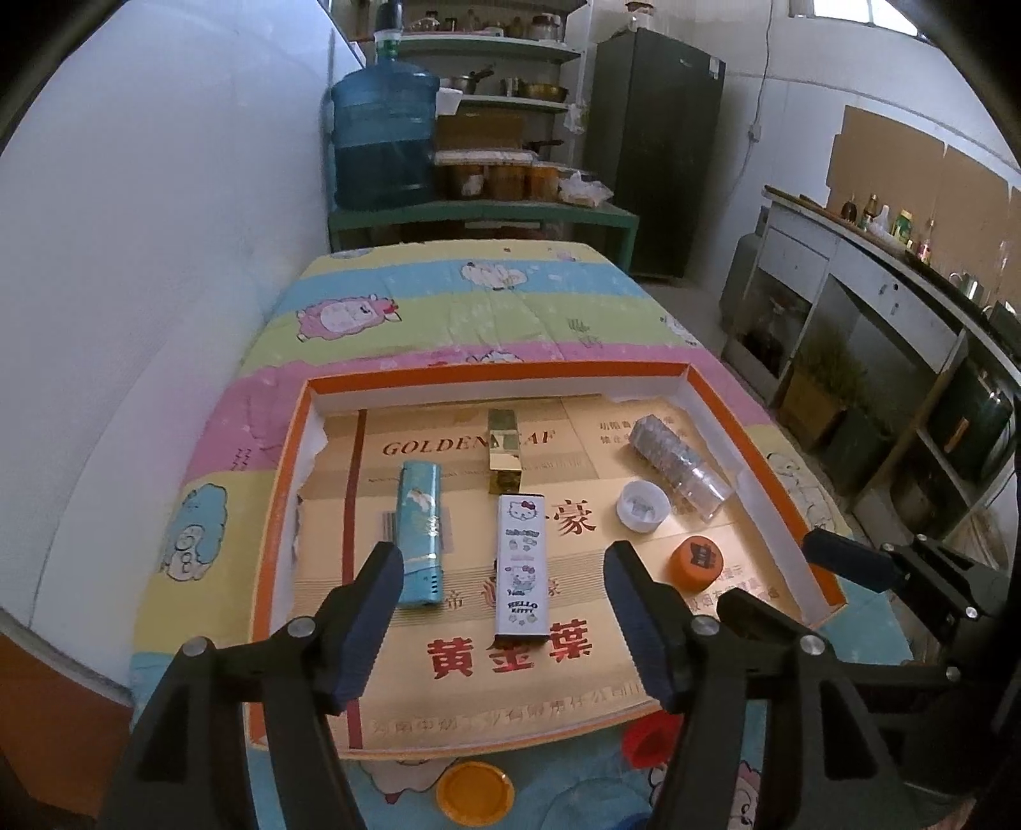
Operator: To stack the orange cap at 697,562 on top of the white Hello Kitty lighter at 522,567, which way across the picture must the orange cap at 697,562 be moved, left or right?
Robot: Left.
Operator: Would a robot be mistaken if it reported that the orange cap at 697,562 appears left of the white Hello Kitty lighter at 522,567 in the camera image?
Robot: Yes.
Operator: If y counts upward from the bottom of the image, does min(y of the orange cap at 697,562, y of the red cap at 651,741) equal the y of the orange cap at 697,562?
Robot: No.
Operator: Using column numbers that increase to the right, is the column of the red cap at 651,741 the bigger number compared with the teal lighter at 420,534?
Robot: Yes.
